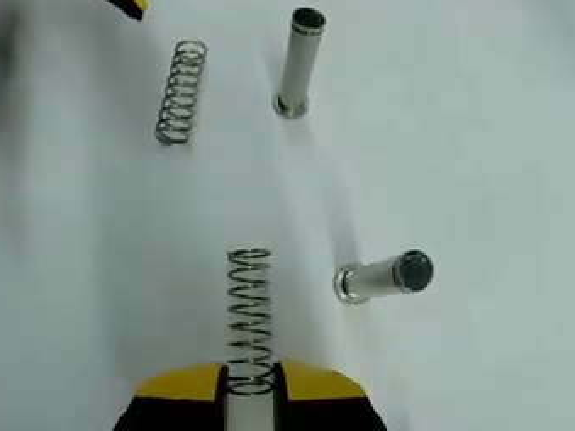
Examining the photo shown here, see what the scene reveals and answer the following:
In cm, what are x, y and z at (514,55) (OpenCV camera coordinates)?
(17.4, -11.6, 21.0)

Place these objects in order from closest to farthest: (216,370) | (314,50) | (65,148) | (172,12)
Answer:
(216,370)
(314,50)
(65,148)
(172,12)

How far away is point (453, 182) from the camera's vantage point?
171 millimetres

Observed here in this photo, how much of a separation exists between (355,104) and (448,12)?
125 mm

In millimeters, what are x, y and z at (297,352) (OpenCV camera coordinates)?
(5, 56, 141)

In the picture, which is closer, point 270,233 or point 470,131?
point 270,233

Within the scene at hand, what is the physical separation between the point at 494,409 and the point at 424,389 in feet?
0.163

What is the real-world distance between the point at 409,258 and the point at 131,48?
0.174m

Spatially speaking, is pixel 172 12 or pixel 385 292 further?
pixel 172 12

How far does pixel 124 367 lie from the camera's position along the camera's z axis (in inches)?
5.11

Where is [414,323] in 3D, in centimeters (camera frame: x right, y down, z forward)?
(5.8, 4.8, 15.0)

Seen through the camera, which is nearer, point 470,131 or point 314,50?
point 314,50

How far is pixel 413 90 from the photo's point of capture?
0.183 m

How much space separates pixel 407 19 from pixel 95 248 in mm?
224

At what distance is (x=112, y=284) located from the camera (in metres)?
0.138

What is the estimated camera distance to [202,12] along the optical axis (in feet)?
0.594

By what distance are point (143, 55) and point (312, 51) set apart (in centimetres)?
10.0

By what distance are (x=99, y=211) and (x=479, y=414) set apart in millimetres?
209

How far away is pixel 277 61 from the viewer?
17.6cm

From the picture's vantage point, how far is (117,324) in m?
0.134

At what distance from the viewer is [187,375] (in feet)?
0.315

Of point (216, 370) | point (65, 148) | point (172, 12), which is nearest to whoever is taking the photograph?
point (216, 370)

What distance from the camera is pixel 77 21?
17.2 cm
